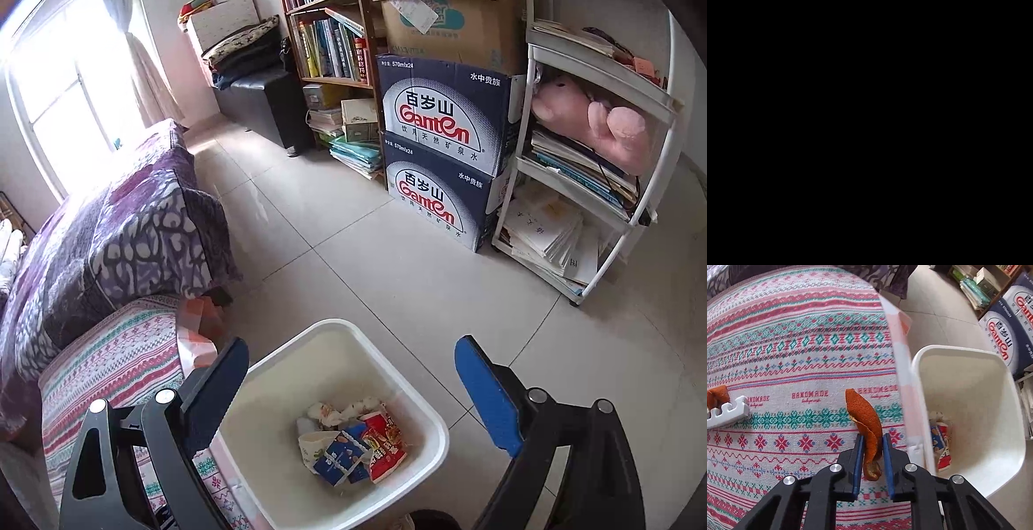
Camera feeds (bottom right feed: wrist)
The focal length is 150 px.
Please compare the white trash bin seen at 970,416 and the patterned tablecloth seen at 790,349 and say which is nearer to the camera.
the patterned tablecloth
From where this photo was taken, how far away is the curled orange peel seen at 864,419?
119 mm
What's the depth to the spot at pixel 903,365?
168 mm
